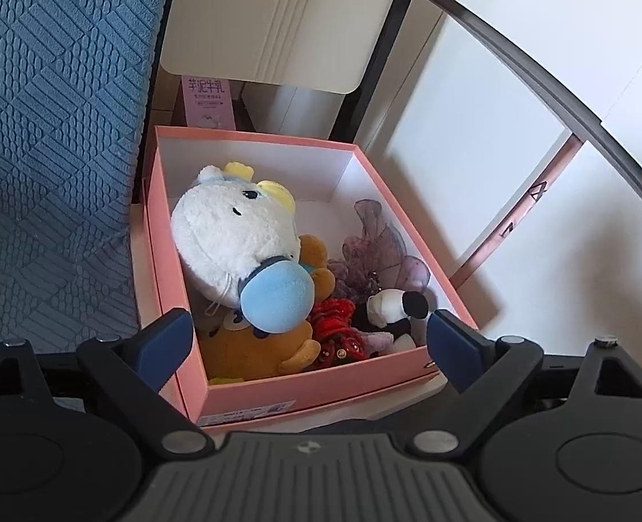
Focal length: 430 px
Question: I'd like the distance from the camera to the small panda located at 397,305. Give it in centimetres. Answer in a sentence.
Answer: The camera is separated from the small panda located at 397,305 by 45.9 centimetres.

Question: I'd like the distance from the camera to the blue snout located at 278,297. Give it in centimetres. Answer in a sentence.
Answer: The camera is separated from the blue snout located at 278,297 by 33.0 centimetres.

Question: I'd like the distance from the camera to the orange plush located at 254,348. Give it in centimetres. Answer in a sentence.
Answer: The camera is separated from the orange plush located at 254,348 by 35.9 centimetres.

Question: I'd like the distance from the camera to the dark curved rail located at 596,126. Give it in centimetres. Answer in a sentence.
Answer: The camera is separated from the dark curved rail located at 596,126 by 38.7 centimetres.

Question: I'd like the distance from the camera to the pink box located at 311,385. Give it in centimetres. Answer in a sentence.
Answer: The camera is separated from the pink box located at 311,385 by 33.0 centimetres.

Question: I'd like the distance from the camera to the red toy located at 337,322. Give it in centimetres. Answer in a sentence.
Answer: The camera is separated from the red toy located at 337,322 by 39.9 centimetres.

